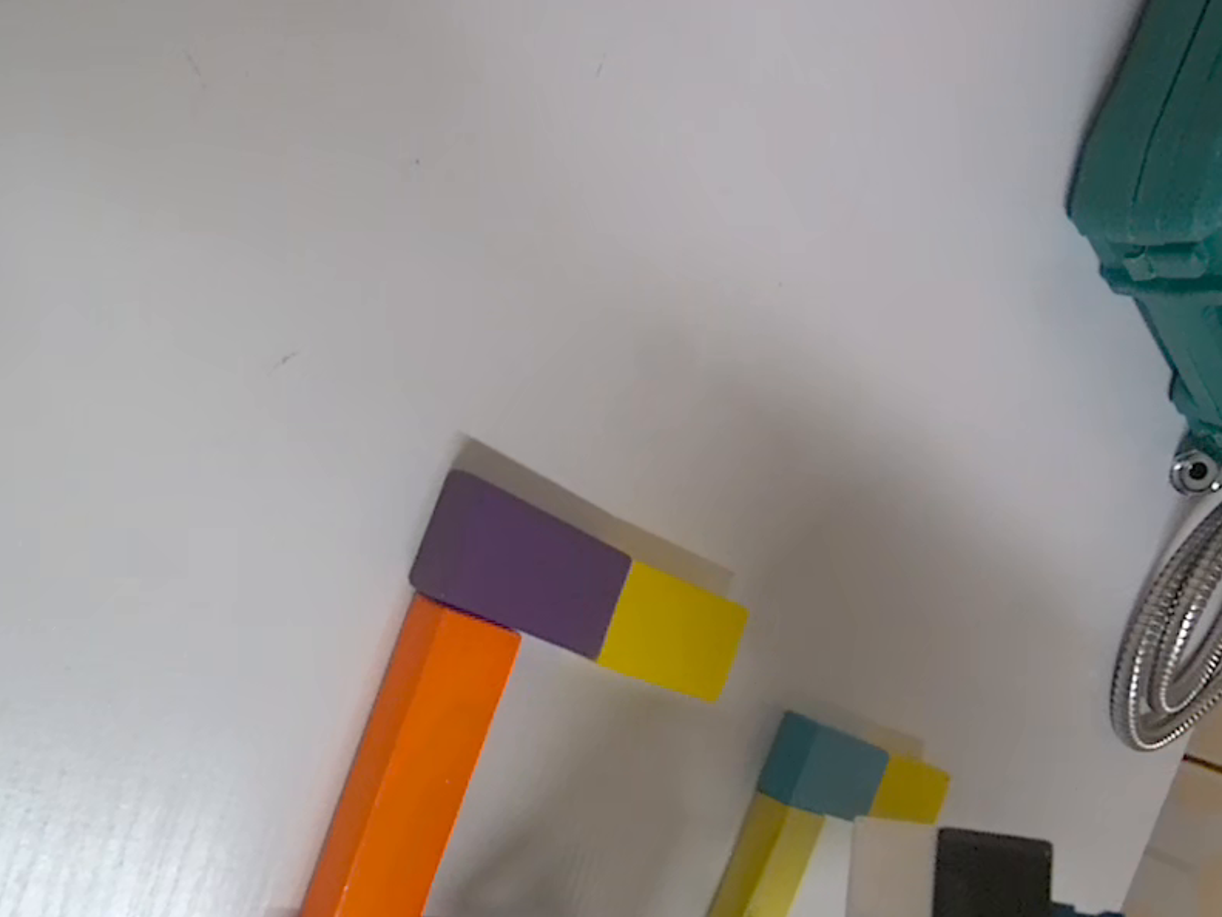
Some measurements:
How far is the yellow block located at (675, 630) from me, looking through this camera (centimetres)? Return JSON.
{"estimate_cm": 30.3}
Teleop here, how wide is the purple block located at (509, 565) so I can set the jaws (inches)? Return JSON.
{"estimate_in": 1.1}
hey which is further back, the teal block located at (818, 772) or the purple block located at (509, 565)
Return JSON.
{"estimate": "teal block"}
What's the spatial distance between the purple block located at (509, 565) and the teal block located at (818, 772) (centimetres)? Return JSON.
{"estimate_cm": 17.8}
